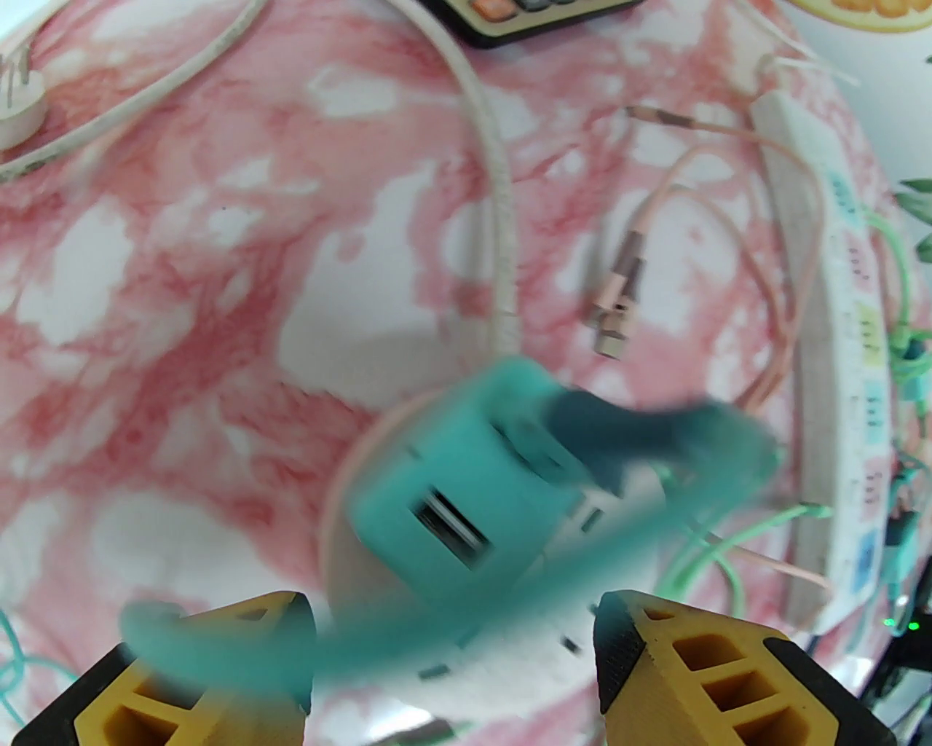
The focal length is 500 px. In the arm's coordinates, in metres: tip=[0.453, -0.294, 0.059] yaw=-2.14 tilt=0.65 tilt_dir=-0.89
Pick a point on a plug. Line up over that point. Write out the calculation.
Plug: pixel (451, 487)
Spot straight below the gripper: (385, 551)
Error right in the image ≈ -0.002 m
Error up in the image ≈ 0.026 m
Image right, in the arm's axes = (cos(yaw), sin(yaw)) = (cos(-2.14), sin(-2.14)) = (-0.539, -0.842)
Image up, in the arm's axes = (-sin(yaw), cos(yaw)) = (0.842, -0.539)
Move = error right × image right + error up × image up = -0.002 × (-0.539, -0.842) + 0.026 × (0.842, -0.539) = (0.023, -0.012) m
Target = tip + move = (0.453, -0.294) + (0.023, -0.012) = (0.476, -0.306) m
Distance to move = √(0.023² + (-0.012)²) = 0.026 m
Lined up before moving (within 0.02 m)? 0.026 ≥ 0.02, so no
